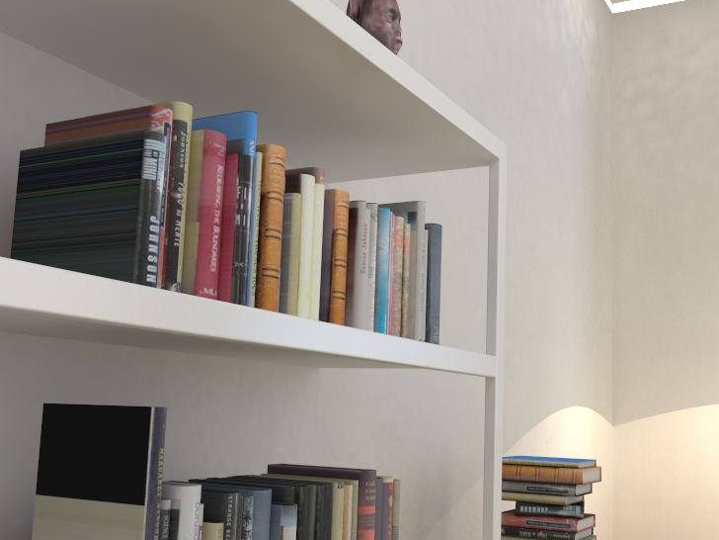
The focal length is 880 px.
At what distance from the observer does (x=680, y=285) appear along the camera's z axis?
4374 mm

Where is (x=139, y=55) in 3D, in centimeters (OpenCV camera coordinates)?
(-35, -34, 141)

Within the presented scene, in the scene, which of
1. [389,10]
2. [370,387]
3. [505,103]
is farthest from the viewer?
[505,103]

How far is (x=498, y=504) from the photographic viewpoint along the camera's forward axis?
69.6 inches

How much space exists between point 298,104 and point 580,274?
2.70 meters

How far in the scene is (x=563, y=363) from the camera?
373 centimetres

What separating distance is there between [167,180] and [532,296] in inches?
99.9

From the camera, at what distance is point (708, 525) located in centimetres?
413

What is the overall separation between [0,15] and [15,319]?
47cm

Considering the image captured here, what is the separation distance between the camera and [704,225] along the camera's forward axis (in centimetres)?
437

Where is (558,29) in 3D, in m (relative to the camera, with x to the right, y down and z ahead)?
(0.88, -1.06, 3.88)

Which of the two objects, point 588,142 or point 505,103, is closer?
point 505,103

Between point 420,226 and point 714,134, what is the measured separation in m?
3.29

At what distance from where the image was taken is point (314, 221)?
135 centimetres

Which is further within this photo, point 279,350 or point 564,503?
point 564,503

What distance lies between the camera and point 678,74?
4558 mm

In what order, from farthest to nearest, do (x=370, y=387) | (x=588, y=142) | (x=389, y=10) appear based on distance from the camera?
1. (x=588, y=142)
2. (x=370, y=387)
3. (x=389, y=10)

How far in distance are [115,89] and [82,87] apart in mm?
74

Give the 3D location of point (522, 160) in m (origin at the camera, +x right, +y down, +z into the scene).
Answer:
(0.63, -0.42, 3.39)

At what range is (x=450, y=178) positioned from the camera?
2.77 metres

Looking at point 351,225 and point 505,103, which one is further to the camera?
point 505,103

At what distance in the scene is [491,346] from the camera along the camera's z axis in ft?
5.93

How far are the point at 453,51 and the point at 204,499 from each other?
203 cm
